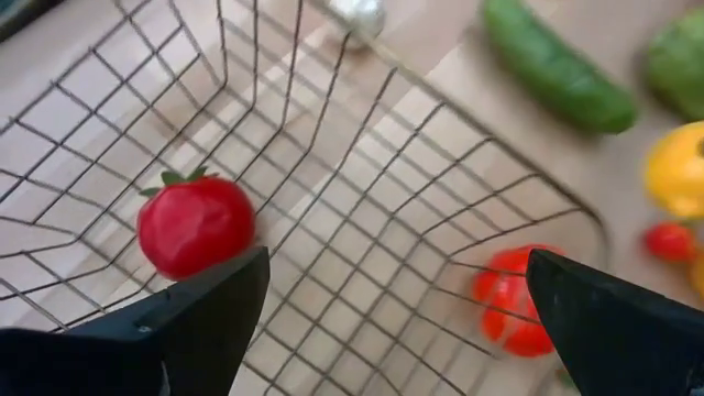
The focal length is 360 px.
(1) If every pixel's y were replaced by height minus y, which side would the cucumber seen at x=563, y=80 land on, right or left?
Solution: Right.
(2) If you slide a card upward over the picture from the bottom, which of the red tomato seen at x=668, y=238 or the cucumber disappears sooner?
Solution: The red tomato.
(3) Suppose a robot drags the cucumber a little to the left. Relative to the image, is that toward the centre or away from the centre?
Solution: Toward the centre.
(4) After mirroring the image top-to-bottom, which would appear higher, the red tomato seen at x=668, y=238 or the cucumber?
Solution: The red tomato.
